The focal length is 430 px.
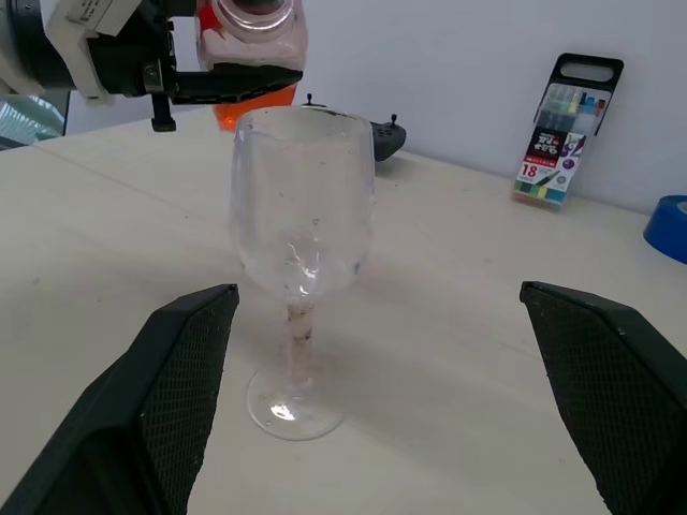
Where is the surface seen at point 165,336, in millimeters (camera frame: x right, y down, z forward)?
(-29, 13, 70)

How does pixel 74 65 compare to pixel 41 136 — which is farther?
pixel 41 136

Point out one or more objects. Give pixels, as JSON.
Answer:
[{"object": "glass", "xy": [305, 215]}]

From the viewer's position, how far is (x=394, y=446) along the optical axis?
0.241 m

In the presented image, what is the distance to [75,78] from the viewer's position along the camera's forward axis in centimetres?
22.0

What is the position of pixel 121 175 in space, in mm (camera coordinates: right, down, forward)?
(-281, -104, 536)

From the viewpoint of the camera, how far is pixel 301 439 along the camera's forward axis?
0.241m

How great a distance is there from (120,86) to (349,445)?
0.785 feet

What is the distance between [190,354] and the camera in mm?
74

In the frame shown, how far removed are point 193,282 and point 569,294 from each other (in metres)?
0.318

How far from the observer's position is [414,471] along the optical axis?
9.00 inches

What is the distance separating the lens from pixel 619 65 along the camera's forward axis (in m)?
0.534

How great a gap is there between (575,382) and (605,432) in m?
0.011

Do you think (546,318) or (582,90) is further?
(582,90)

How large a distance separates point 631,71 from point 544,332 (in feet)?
1.977

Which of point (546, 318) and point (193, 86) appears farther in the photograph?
point (193, 86)

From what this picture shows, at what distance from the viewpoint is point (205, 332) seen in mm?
81

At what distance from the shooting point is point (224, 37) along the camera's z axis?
0.790 feet
